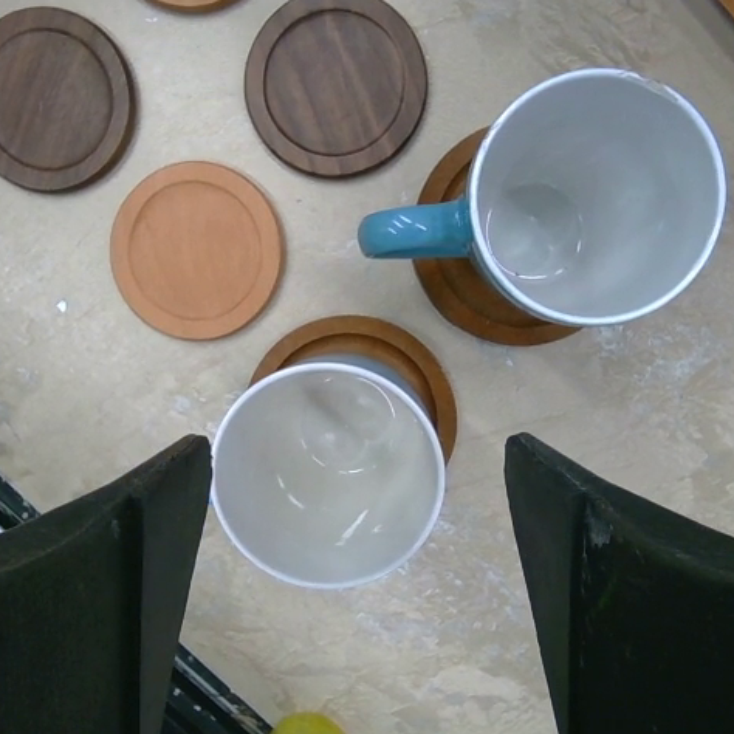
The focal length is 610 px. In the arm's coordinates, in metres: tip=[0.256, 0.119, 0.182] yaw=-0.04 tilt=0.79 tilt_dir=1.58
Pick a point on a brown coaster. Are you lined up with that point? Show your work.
Brown coaster: pixel (336, 73)
Spot straight below the gripper: (375, 380)
Error right in the picture ≈ -0.019 m
Error up in the picture ≈ 0.150 m
Picture right, in the arm's axes = (cos(yaw), sin(yaw)) = (cos(-0.04), sin(-0.04)) = (0.999, -0.040)
Picture up, in the arm's axes = (-sin(yaw), cos(yaw)) = (0.040, 0.999)
Move = error right · picture right + error up · picture up = -0.019 · (0.999, -0.040) + 0.150 · (0.040, 0.999) = (-0.013, 0.151) m
Target = tip + move = (0.256, 0.119) + (-0.013, 0.151) = (0.243, 0.270) m
Length of the move = √((-0.013)² + 0.151²) = 0.152 m
Lined up (within 0.02 m)? 0.152 ≥ 0.02, so no
